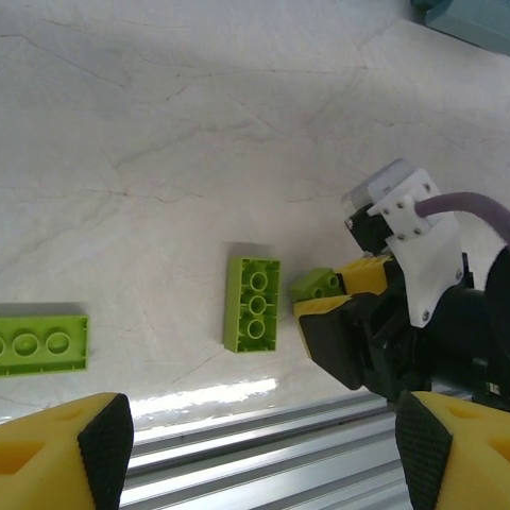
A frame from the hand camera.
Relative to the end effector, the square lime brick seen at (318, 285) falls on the right.
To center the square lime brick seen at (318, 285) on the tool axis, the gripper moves 1.6 inches right and 3.1 inches down.
